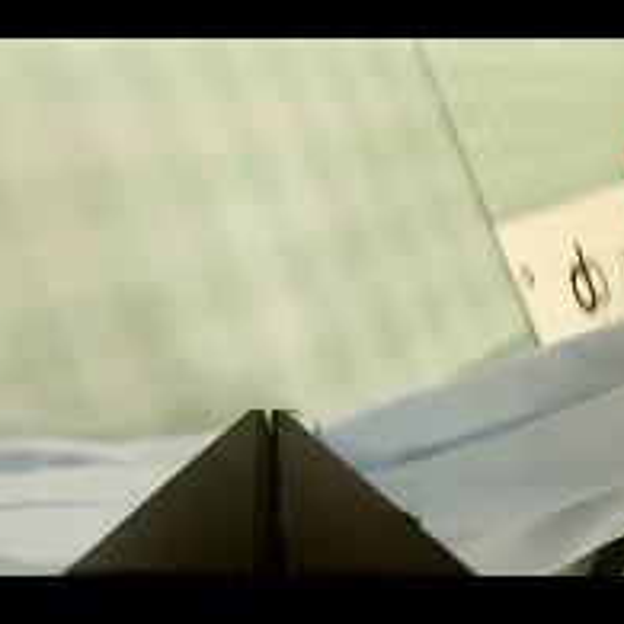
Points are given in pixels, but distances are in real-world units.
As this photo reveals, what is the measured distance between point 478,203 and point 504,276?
81 mm

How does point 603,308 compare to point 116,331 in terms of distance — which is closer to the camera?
point 116,331

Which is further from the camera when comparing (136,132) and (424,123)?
(424,123)

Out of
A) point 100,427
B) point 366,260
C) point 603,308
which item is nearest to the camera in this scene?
point 100,427

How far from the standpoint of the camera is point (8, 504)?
391mm

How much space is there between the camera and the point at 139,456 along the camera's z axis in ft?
1.49

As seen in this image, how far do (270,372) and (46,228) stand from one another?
0.608 ft

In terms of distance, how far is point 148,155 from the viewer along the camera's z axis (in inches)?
20.17

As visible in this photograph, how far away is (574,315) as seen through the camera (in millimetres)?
878

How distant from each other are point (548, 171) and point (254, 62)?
46.6cm

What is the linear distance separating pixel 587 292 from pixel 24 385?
0.69 meters

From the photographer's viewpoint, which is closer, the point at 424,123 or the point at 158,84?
the point at 158,84

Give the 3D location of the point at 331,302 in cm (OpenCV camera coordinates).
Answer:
(1.5, -0.8, 60.8)

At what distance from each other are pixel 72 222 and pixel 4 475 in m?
0.15

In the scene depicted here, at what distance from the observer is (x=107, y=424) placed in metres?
0.44

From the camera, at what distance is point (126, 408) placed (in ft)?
1.50

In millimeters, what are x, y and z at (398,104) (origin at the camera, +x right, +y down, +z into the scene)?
(83, -201, 750)

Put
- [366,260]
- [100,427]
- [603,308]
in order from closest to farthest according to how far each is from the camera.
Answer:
[100,427]
[366,260]
[603,308]

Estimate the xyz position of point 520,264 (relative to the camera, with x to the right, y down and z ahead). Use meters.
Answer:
(0.220, -0.051, 0.824)

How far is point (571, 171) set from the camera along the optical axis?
99.0 cm

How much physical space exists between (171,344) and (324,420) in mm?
142

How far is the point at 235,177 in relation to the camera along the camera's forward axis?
0.57 m

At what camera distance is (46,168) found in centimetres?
45.4
